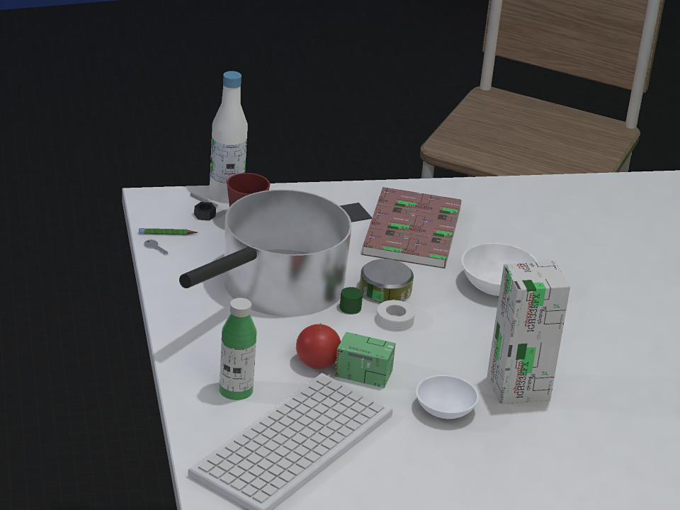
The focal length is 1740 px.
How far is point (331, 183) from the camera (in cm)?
308.1
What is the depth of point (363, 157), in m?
4.97
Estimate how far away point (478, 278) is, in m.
2.77
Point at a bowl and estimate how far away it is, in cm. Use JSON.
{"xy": [490, 264], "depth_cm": 286.6}
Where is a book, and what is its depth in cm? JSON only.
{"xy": [412, 227], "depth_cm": 293.9}
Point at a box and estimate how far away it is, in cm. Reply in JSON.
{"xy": [528, 331], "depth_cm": 250.1}
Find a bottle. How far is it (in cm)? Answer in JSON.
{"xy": [238, 352], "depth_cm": 247.8}
